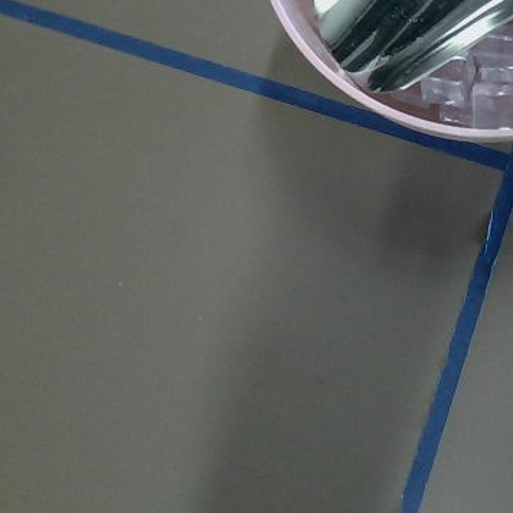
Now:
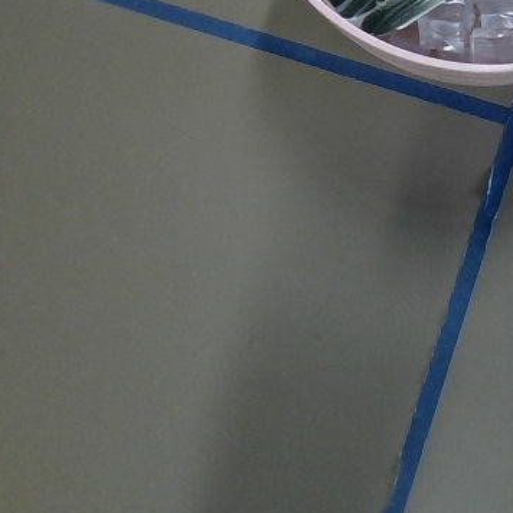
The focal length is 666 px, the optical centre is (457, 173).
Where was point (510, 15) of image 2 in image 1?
[510, 69]
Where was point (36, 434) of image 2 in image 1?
[39, 481]
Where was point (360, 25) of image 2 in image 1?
[366, 81]
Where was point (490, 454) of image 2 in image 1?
[490, 499]
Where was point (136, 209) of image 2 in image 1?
[138, 255]
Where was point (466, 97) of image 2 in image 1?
[466, 143]
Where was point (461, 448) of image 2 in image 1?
[462, 493]
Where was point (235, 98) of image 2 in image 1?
[238, 144]
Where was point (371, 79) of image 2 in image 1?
[372, 126]
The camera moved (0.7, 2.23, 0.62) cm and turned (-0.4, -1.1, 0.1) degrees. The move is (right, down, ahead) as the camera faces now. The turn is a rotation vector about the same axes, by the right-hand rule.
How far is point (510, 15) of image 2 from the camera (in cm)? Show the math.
Match in image 1: (510, 69)
Lens distortion: small
Without the rotation = (510, 69) rotated by (0.4, 1.1, -0.1) degrees = (523, 64)
Disparity in y = 64 - 15 = 49 px
Pixels from centre = 64 - 173 = -109 px
Depth = (focal length * move down - pixels from centre * move ahead) / disparity = (666 * 2.23 - (-109) * 0.62) / 49 = (1485.18 - (-67.58)) / 49 = 1552.76 / 49 = 31.7 cm
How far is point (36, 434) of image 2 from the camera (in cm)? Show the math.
Match in image 1: (39, 481)
Lens distortion: small
Without the rotation = (39, 481) rotated by (0.4, 1.1, -0.1) degrees = (58, 473)
Disparity in y = 473 - 434 = 39 px
Pixels from centre = 473 - 173 = 300 px
Depth = (focal length * move down - pixels from centre * move ahead) / disparity = (666 * 2.23 - 300 * 0.62) / 39 = (1485.18 - 186) / 39 = 1299.18 / 39 = 33.3 cm
